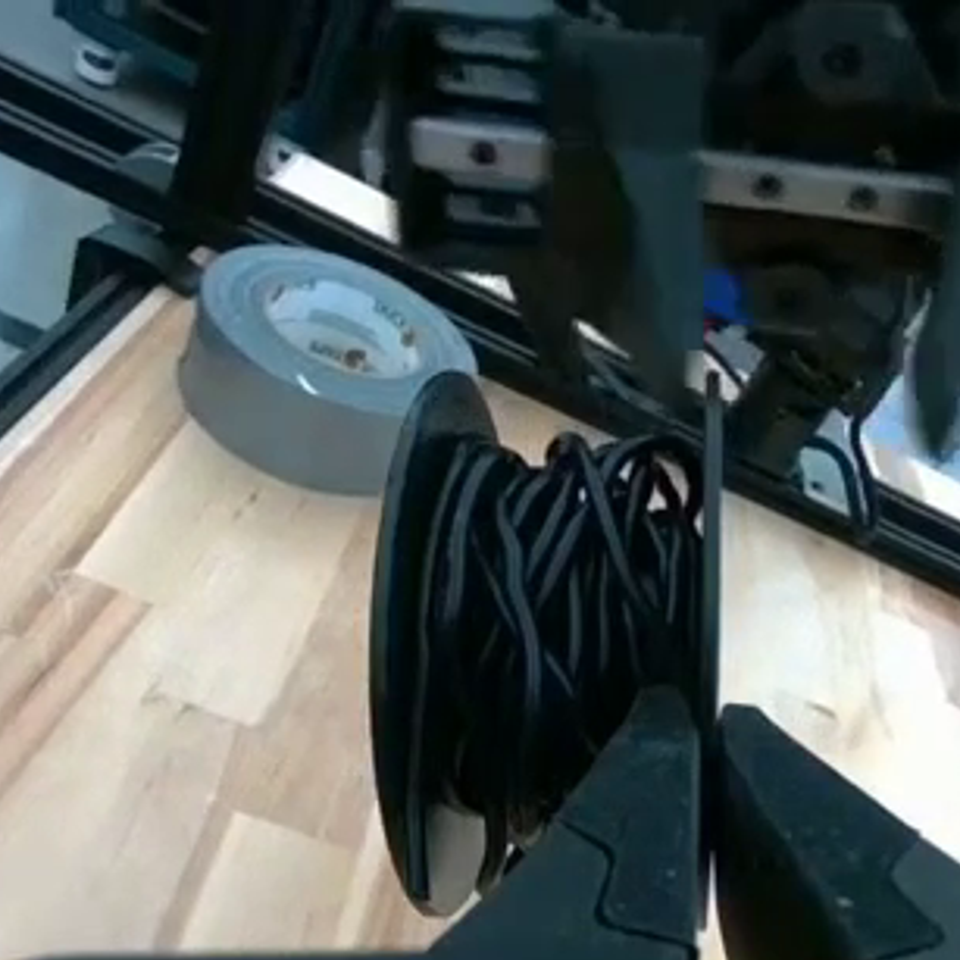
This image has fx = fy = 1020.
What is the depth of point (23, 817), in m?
0.30
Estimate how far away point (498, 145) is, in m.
0.20
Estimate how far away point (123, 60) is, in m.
2.25
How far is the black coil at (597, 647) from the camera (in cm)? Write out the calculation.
True size ≈ 3.4 cm
Edges: (426, 647), (702, 647)
Apparent size = 702 - 426 = 276 px
Depth = focal length * true size / apparent size = 1020 * 3.4 / 276 = 12.6 cm
